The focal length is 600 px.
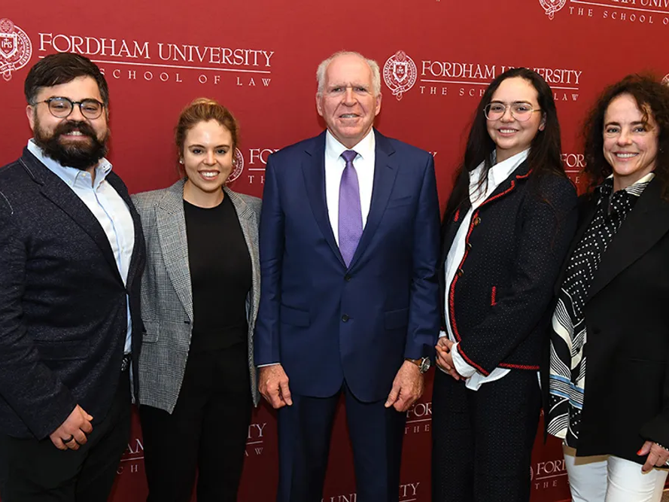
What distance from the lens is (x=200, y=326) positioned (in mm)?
2147

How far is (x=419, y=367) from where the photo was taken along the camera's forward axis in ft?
7.37

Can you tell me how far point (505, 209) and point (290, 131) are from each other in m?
1.17

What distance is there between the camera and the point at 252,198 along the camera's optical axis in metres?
2.43

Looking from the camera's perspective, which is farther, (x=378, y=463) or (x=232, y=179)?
(x=232, y=179)

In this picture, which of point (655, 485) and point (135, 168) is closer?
point (655, 485)

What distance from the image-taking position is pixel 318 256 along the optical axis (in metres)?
2.17

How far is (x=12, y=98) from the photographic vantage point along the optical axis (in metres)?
2.40

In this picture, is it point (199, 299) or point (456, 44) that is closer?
point (199, 299)

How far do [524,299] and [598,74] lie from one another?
6.34 feet

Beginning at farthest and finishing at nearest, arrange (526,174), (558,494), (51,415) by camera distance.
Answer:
(558,494)
(526,174)
(51,415)

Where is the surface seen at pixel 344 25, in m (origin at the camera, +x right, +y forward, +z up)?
(0.05, 2.80, 1.04)

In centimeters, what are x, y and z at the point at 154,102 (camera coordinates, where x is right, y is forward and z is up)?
(-77, 260, 64)

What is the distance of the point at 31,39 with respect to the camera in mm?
2381

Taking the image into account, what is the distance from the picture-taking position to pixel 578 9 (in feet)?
10.5

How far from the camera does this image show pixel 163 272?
84.5 inches

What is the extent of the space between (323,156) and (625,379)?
1.28 metres

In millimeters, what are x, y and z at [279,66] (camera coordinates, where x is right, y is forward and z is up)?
(-249, 2735, 836)

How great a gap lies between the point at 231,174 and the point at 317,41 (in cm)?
73

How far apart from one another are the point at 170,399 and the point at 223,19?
1.61 m

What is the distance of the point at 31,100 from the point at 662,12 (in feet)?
10.7

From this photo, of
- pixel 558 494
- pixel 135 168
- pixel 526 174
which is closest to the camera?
pixel 526 174

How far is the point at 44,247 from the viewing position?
175 centimetres
